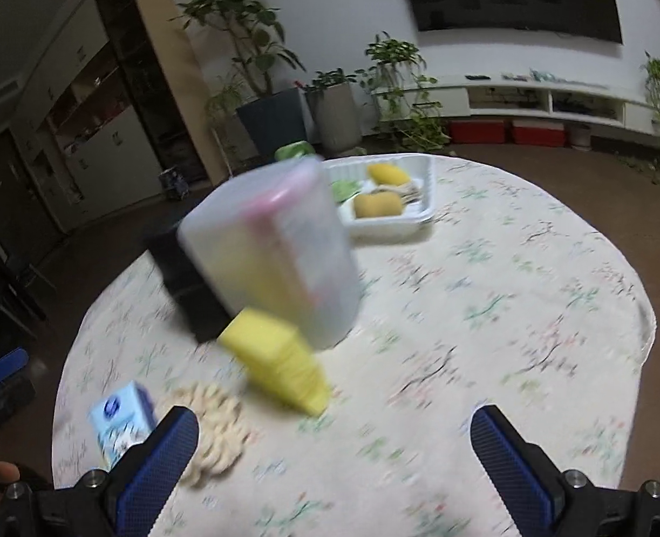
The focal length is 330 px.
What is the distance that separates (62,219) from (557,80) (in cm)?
568.4

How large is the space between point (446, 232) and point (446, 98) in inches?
63.96

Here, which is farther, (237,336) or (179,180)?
(179,180)

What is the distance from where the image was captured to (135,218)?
2698mm

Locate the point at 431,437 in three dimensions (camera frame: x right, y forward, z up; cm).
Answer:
(6.1, 17.1, -9.9)

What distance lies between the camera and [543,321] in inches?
8.29

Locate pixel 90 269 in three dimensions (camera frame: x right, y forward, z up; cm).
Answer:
(-188.9, 213.2, 5.9)

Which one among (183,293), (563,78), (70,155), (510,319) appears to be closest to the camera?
(510,319)

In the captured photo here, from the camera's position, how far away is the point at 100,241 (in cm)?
264.7

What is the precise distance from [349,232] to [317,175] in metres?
0.130

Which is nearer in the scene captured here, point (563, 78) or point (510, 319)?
point (510, 319)

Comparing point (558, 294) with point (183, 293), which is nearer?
point (558, 294)

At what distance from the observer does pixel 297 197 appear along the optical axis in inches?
8.12

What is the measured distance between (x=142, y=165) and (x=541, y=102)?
10.288ft

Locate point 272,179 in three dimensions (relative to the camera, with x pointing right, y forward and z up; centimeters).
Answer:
(-3.9, 22.0, 6.2)

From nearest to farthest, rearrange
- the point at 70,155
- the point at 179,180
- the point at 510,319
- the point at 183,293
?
the point at 510,319 < the point at 183,293 < the point at 179,180 < the point at 70,155

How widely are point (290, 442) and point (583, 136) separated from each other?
221.5 centimetres

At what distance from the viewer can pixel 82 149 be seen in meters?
2.717

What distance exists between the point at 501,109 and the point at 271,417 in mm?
2016

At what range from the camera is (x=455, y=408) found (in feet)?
0.596

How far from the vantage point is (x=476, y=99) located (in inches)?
66.85

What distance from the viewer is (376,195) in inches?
14.23

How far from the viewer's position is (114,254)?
2.166 meters
